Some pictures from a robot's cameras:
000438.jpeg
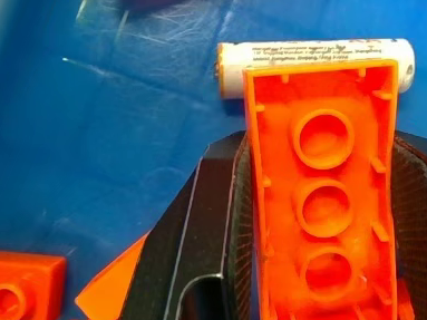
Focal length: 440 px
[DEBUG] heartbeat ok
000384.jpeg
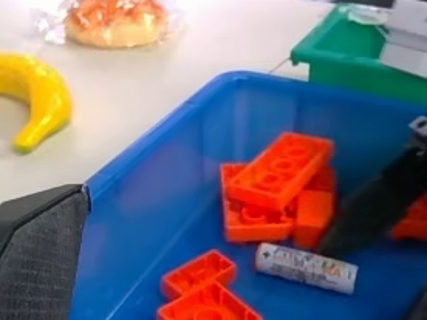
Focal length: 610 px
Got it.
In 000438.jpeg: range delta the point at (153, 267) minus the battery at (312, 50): -4 centimetres
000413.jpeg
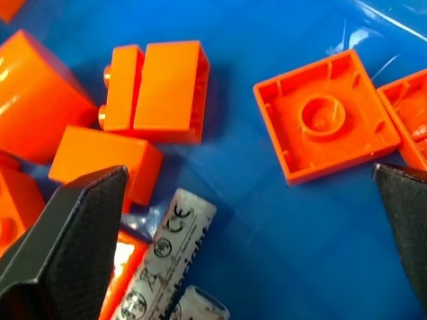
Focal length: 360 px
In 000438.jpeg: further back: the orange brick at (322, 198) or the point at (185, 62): The point at (185, 62)
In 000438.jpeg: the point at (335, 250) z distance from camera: 9 centimetres
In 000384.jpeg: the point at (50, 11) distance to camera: 67 centimetres
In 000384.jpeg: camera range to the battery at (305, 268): 28 centimetres
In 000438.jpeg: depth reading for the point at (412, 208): 8 centimetres
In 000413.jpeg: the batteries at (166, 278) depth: 10 centimetres
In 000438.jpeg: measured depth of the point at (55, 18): 11 centimetres
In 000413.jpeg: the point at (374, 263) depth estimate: 10 centimetres
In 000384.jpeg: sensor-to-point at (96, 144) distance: 40 centimetres
